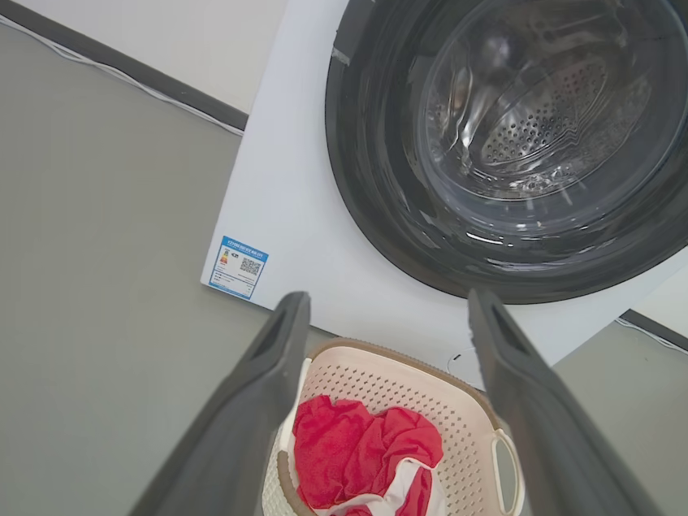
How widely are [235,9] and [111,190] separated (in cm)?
60.0

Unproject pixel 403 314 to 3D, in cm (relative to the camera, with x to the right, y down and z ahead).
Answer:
(10.1, 9.6, 67.5)

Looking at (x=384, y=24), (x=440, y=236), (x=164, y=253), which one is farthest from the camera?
(x=164, y=253)

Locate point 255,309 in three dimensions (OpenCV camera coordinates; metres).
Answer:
(-0.160, 0.094, 0.750)

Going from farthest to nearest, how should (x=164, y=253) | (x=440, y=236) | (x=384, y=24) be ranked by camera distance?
(x=164, y=253) → (x=440, y=236) → (x=384, y=24)

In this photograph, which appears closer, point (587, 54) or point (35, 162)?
point (587, 54)

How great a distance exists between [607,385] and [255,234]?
1025 millimetres

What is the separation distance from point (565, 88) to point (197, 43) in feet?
3.437

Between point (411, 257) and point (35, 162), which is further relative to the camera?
point (35, 162)

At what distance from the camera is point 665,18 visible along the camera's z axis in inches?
14.01

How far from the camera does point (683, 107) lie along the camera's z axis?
0.401 m

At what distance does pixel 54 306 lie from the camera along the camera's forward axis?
61.2 centimetres

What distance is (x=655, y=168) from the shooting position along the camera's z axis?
1.481 feet

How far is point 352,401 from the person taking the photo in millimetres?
631

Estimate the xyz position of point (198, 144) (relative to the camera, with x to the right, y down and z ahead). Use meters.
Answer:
(-0.365, -0.288, 1.071)

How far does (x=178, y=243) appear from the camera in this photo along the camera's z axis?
0.798 meters

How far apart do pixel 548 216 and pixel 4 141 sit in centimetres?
96.8

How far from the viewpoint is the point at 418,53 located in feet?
1.402

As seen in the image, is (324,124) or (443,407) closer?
(324,124)

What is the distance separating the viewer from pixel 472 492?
0.527 m

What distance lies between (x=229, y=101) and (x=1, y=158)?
2.008 feet

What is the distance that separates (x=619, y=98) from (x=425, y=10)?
0.255 m

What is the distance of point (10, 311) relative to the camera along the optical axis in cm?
58.2
